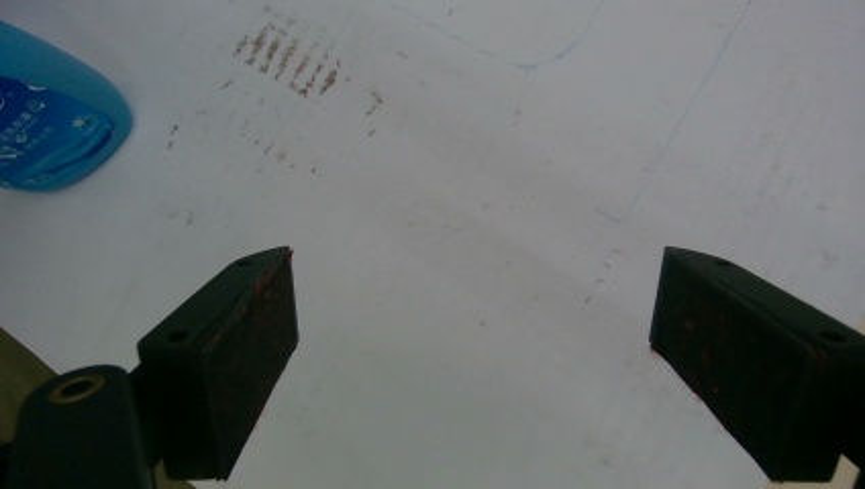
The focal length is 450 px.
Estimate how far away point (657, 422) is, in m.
0.245
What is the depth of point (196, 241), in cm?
29.1
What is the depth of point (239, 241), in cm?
28.8
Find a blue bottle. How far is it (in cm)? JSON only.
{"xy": [64, 109], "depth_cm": 26.4}
